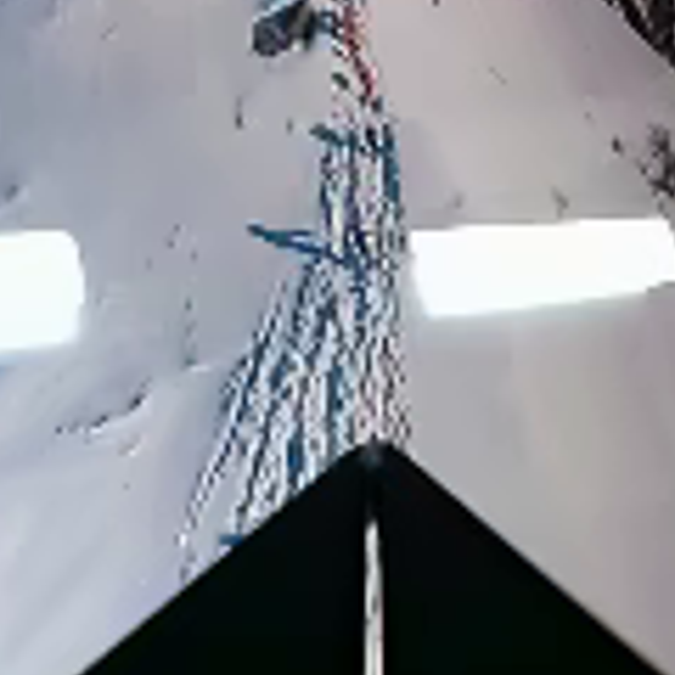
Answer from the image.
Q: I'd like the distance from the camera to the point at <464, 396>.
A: 69.5 cm
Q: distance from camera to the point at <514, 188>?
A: 76.2 cm
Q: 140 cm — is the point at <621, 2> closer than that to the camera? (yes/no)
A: yes
